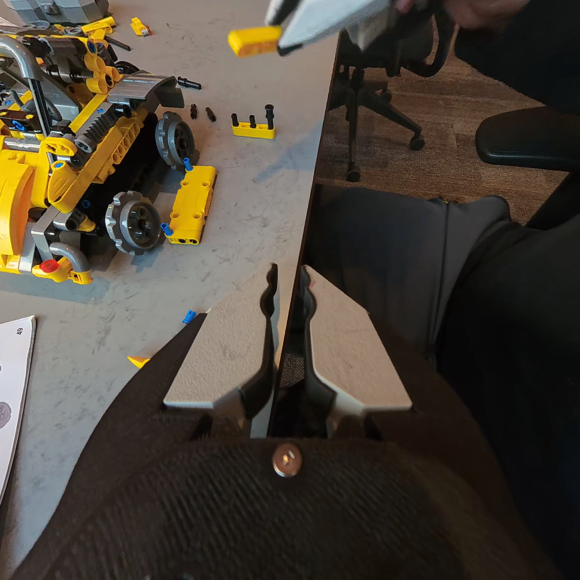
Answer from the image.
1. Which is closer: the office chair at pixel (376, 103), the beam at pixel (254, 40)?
the beam
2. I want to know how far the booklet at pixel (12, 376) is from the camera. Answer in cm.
about 13.8 centimetres
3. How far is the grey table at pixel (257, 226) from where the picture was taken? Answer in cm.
about 18.3 centimetres
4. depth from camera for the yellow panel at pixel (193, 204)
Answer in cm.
about 18.2 centimetres
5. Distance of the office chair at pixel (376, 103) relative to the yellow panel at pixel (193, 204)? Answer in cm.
about 130.5 centimetres
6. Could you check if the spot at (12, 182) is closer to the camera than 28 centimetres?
yes
